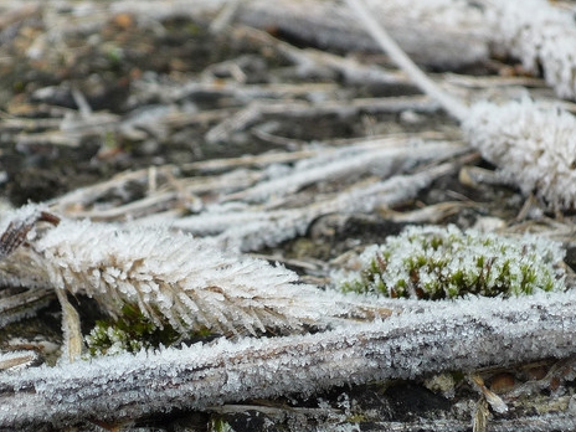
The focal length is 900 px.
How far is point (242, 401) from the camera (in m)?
0.114
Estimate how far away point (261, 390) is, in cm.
11.2
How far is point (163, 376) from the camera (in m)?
0.109
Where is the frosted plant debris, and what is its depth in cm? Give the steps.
Position in the image: (174, 278)
Edges: (15, 253), (340, 313)
Span in the image = √((340 - 15)² + (313 - 253)²) = 330 px
True span ≈ 4.2 cm
Depth = focal length · true span / span in the image = 900 · 4.2 / 330 = 11.5 cm
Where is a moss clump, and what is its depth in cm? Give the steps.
Position in the image: (456, 265)
Edges: (337, 279), (560, 257)
Span in the image = √((560 - 337)² + (279 - 257)²) = 224 px
True span ≈ 3.1 cm
Depth = focal length · true span / span in the image = 900 · 3.1 / 224 = 12.5 cm
